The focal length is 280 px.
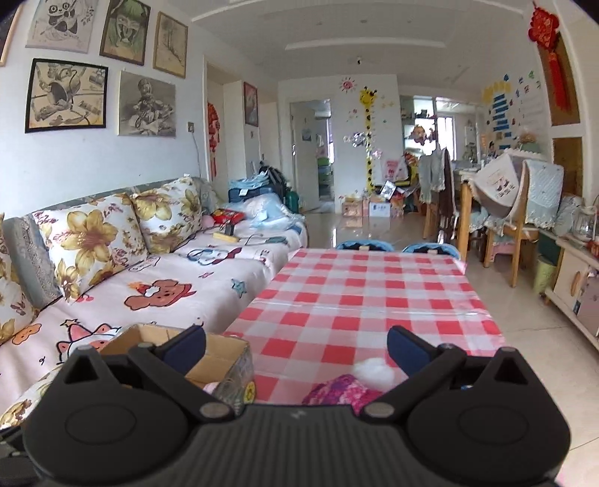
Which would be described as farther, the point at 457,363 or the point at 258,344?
the point at 258,344

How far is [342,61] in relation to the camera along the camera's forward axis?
269.5 cm

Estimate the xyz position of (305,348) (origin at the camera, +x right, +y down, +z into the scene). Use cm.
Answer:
(1.1, 14.4, 45.1)

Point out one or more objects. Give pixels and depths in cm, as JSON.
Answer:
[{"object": "table", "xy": [359, 292], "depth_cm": 64.6}, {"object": "flowery sofa", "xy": [124, 270], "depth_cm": 99.0}]

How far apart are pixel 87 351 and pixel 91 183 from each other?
1.395 meters

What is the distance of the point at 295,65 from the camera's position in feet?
9.202

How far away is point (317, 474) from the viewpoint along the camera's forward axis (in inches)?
1.49

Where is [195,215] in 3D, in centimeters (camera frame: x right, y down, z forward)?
(-56.4, -25.9, 144.7)

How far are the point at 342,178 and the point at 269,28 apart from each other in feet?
7.440

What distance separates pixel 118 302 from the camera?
30.80 inches

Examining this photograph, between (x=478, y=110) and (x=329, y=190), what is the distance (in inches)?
112.40

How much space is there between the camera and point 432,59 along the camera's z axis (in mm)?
2352

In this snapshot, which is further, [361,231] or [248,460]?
[361,231]

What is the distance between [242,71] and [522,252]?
3.101m

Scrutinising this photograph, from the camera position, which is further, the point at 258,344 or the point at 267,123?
the point at 267,123

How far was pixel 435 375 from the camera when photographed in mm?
68

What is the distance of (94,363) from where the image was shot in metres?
0.064

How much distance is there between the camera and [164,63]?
133.2cm
